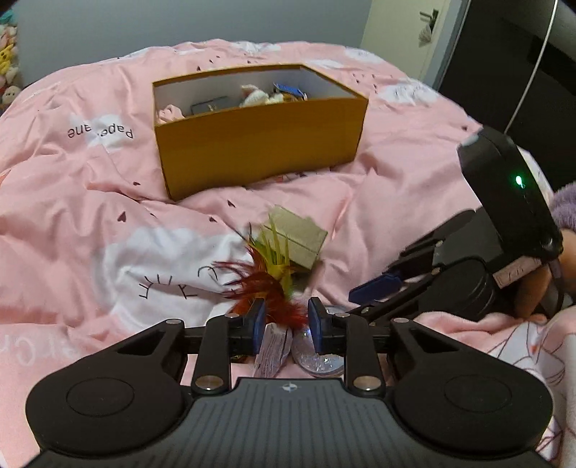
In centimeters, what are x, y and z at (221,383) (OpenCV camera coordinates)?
(-1.8, 3.7, 6.1)

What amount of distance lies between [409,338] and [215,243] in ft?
0.793

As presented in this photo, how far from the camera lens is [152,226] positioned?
0.258 m

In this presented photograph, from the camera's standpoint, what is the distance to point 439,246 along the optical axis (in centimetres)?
17.4

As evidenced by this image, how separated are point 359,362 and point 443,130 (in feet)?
1.283

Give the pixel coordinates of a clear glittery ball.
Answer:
(317, 359)

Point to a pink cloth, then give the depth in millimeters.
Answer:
(169, 115), 356 millimeters

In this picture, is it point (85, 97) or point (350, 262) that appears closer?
point (350, 262)

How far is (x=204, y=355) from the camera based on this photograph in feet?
0.243

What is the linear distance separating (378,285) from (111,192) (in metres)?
0.332

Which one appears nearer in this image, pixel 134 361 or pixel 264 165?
pixel 134 361

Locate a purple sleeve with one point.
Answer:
(565, 205)

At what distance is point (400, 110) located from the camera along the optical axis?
2.008 ft

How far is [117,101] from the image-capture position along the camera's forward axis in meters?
0.397

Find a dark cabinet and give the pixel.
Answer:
[521, 72]

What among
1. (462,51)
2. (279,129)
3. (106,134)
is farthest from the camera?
(462,51)

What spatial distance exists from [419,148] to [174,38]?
2095 mm

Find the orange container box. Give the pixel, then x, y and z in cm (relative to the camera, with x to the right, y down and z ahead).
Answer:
(259, 143), at (-3.9, -12.5, 33.0)

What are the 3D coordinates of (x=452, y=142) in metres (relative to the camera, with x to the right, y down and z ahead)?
(0.229, -0.138, 0.310)

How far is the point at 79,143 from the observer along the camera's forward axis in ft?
1.112

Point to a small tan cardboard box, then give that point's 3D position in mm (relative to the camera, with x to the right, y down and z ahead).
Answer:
(298, 237), at (8, -3, 252)

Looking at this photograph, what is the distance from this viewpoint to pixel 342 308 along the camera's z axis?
0.824 feet

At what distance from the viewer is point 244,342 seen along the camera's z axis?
0.097 metres
